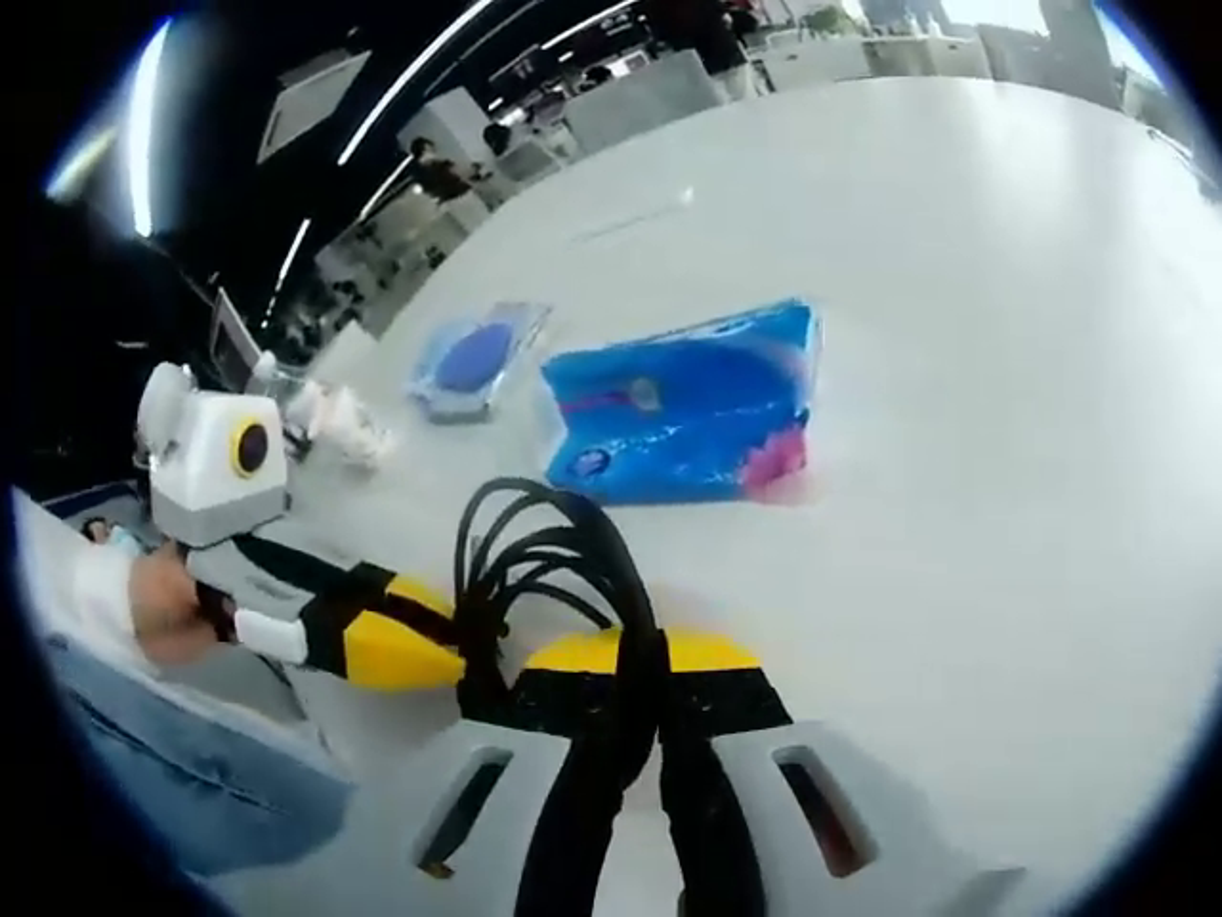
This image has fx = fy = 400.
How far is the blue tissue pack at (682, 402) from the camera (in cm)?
17.9
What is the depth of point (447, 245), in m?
3.782
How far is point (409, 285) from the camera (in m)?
4.098
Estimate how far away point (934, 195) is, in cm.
19.7
